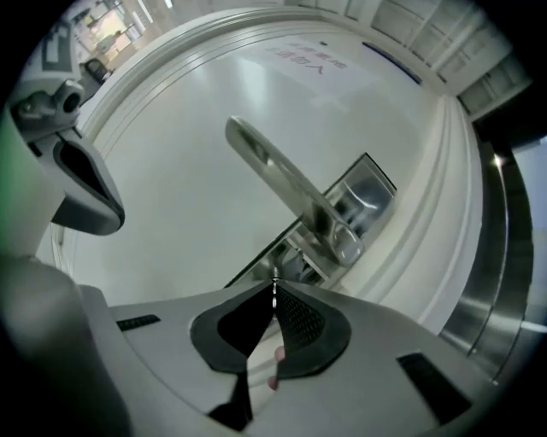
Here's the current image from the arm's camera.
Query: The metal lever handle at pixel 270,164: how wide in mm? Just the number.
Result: 20
